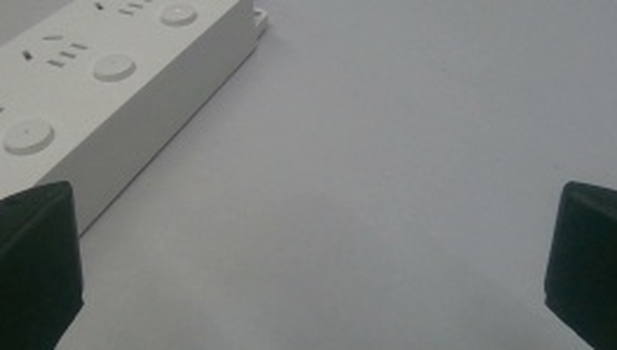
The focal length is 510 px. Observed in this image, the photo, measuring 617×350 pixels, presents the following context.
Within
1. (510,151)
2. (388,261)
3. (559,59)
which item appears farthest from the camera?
(559,59)

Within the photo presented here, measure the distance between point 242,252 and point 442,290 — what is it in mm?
61

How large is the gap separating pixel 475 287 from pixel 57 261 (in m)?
0.122

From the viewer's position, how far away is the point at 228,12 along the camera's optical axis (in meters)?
0.209

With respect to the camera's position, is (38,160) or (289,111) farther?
(289,111)

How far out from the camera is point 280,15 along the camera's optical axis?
269mm

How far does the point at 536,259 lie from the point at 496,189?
30mm

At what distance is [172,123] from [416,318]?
11.1 centimetres

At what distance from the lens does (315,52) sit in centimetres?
24.5

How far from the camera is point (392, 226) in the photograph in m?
0.173

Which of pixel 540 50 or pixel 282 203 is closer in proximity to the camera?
pixel 282 203

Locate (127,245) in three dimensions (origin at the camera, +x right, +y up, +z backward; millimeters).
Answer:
(-59, -23, -161)

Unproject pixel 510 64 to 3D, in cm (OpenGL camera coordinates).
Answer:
(9.2, 5.1, -24.4)

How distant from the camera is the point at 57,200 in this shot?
0.257 ft

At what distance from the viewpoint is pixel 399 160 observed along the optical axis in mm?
196

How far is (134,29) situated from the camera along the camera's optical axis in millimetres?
196

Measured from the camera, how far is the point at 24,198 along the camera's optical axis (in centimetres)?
8.0

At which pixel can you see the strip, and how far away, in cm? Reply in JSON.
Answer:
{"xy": [15, 109], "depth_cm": 15.7}
